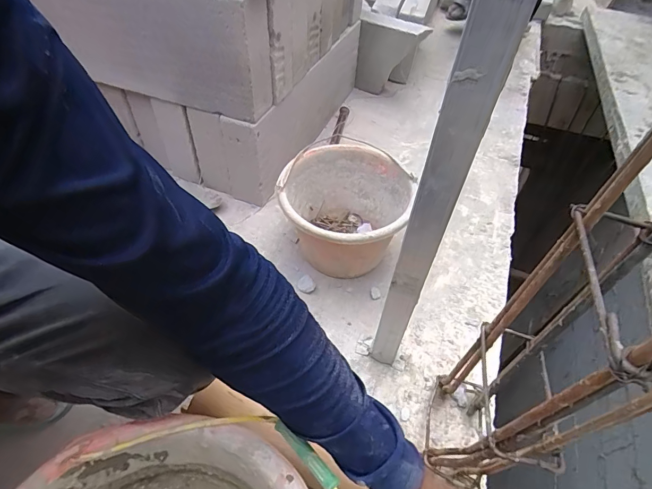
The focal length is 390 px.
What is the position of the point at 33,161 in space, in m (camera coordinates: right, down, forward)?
(-0.145, -0.041, 0.199)

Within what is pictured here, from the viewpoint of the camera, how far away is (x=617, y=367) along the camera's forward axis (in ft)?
0.693

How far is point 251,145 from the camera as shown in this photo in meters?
0.740

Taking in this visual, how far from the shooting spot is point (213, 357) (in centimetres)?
30.6

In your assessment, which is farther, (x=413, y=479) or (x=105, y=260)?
(x=413, y=479)

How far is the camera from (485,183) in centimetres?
92.4

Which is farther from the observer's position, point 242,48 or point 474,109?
point 242,48

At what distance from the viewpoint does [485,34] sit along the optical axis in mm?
266

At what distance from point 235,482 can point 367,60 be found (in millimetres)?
1100

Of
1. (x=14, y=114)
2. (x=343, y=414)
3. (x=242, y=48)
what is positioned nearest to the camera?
(x=14, y=114)

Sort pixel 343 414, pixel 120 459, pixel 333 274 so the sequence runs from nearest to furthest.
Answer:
pixel 343 414
pixel 120 459
pixel 333 274

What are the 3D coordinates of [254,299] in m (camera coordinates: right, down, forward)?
(-0.054, 0.042, 0.299)

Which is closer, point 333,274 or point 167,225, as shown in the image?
point 167,225

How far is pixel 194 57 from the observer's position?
2.185 ft

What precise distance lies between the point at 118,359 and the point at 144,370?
2.3cm

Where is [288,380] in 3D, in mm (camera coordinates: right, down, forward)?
(-30, 109, 313)

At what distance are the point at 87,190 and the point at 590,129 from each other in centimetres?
198.6

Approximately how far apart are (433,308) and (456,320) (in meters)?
0.043

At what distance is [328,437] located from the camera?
0.329 metres

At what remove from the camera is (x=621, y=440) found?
137.4cm

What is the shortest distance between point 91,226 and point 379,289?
54.9 centimetres

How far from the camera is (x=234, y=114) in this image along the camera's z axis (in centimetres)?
71.4

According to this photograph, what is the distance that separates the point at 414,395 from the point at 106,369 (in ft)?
1.426
